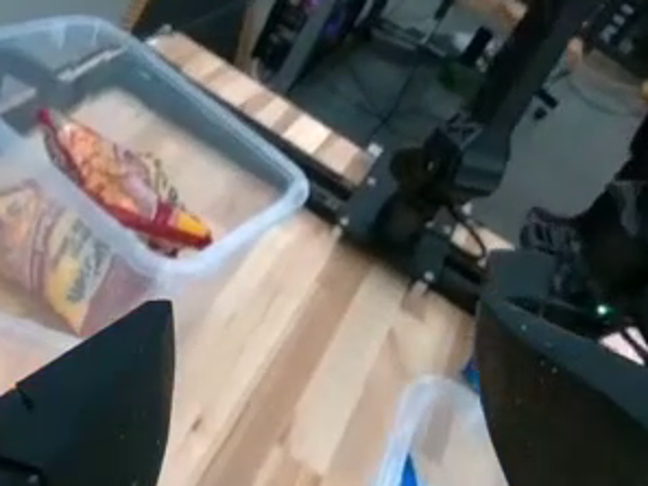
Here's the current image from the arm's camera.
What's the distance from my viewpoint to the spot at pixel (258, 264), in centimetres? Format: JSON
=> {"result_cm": 70.4}
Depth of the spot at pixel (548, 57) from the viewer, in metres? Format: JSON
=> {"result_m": 0.660}
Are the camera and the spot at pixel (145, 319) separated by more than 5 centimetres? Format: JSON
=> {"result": true}
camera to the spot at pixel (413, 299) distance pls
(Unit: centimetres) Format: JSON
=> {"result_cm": 78.9}
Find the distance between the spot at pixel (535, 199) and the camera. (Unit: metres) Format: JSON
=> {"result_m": 3.011}
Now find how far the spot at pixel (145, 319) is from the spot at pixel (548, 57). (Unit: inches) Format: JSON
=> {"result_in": 25.0}
